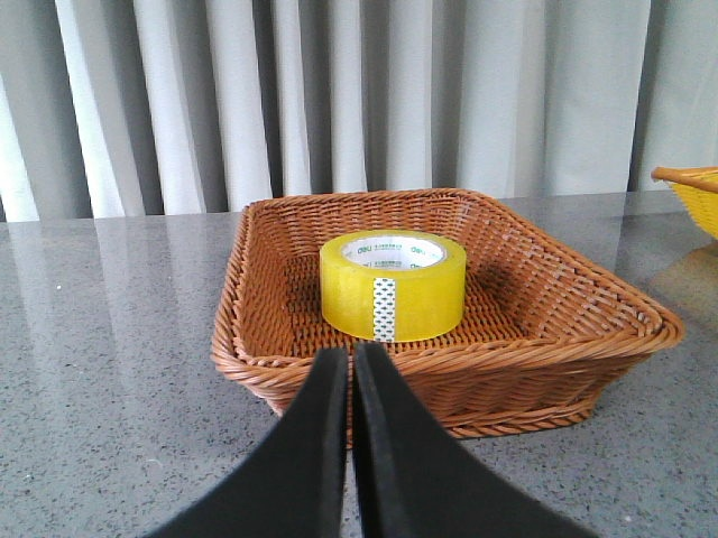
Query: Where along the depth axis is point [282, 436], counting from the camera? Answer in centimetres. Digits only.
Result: 7.9
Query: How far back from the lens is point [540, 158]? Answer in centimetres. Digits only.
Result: 80.4
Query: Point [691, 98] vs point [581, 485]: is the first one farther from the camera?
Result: Yep.
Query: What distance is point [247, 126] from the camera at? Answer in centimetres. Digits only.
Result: 72.1
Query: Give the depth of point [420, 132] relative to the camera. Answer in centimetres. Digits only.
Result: 74.1
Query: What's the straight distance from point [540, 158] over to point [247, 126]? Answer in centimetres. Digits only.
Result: 41.9
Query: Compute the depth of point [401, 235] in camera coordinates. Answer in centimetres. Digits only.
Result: 45.3
